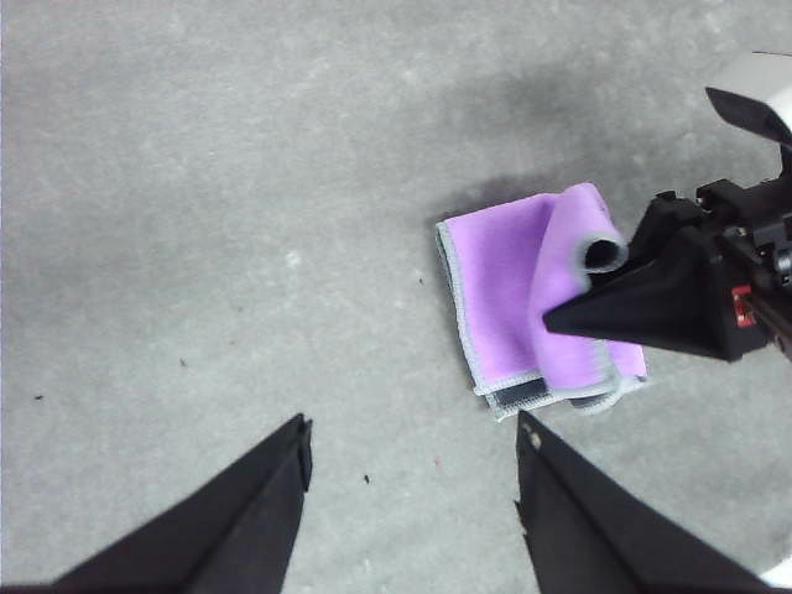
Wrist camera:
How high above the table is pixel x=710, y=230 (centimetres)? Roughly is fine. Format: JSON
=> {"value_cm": 15}
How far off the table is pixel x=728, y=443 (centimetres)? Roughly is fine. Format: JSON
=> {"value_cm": 0}
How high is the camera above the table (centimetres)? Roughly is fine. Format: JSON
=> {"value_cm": 35}
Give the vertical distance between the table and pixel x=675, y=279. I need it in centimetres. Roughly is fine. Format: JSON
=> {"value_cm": 14}
